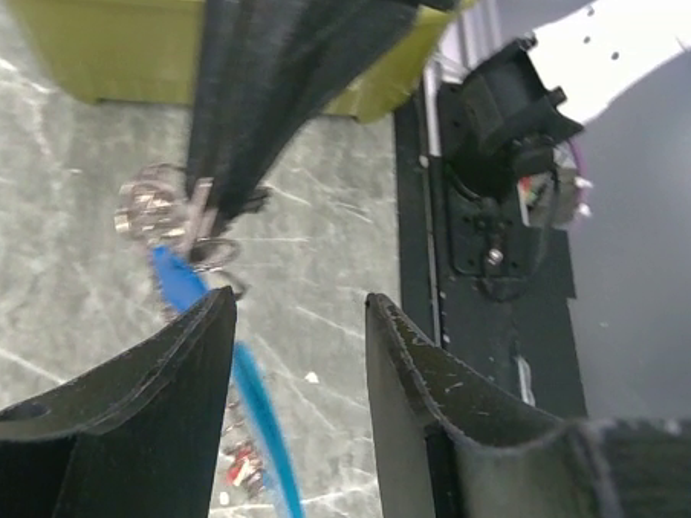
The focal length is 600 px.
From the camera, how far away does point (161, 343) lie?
0.105 metres

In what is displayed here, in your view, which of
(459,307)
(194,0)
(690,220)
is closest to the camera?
(194,0)

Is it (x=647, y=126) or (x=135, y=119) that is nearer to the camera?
(x=135, y=119)

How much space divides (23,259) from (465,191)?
376 mm

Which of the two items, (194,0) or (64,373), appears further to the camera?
(64,373)

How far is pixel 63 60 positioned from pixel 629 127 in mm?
538

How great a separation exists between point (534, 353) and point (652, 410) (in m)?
0.109

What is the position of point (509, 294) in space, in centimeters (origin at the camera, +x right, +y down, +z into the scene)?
(14.0, 3.0, 52.0)

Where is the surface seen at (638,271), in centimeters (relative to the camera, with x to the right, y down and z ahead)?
(26.8, 1.1, 55.7)

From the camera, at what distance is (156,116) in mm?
529

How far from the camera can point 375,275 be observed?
0.512m

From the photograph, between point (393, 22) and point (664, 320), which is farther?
point (664, 320)

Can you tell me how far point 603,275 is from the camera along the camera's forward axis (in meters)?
0.548

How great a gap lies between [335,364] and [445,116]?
26.2 cm

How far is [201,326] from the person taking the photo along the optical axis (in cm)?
11.6

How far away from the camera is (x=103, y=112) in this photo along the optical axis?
0.521m

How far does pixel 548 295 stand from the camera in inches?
20.85

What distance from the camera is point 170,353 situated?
0.328 feet

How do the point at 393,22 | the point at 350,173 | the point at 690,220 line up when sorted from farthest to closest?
the point at 690,220, the point at 350,173, the point at 393,22

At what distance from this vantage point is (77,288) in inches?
18.21

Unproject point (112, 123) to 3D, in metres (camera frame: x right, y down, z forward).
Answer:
(-0.208, -0.121, 0.519)

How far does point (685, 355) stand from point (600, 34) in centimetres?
30.1

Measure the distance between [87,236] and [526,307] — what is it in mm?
373
